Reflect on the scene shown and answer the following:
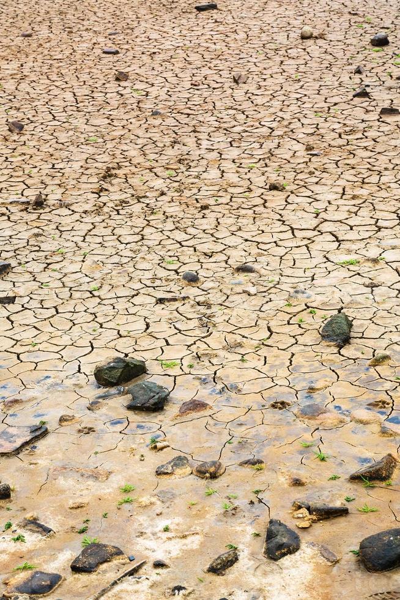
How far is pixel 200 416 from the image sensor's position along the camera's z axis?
376cm

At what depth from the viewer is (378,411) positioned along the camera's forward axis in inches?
141

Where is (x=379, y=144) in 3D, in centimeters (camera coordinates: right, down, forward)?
(183, -158, 715)

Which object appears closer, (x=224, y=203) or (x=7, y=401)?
(x=7, y=401)

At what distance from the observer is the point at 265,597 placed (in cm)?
248

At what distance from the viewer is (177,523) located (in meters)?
2.96

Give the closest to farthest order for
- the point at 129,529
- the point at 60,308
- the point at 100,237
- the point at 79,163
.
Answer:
the point at 129,529 → the point at 60,308 → the point at 100,237 → the point at 79,163

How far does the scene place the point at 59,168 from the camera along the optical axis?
7.41m

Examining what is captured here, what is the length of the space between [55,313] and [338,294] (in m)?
2.00

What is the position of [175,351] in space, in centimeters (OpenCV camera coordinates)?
(-15, 32, 446)

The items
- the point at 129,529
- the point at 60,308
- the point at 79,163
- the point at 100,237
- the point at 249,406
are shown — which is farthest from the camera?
the point at 79,163

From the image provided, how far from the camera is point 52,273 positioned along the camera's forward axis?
5.59m

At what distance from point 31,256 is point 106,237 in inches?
26.2

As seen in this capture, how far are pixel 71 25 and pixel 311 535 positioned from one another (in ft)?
36.5

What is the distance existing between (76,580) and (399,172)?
16.6ft

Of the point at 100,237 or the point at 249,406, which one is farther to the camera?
the point at 100,237

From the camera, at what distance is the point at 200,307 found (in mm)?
4945

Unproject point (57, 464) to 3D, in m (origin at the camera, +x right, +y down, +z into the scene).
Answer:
(-0.70, 0.81, 3.45)

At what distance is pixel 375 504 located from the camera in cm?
289

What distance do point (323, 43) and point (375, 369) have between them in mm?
7446

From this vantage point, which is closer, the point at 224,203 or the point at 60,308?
the point at 60,308

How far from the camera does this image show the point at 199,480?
3244mm

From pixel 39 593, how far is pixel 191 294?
282cm
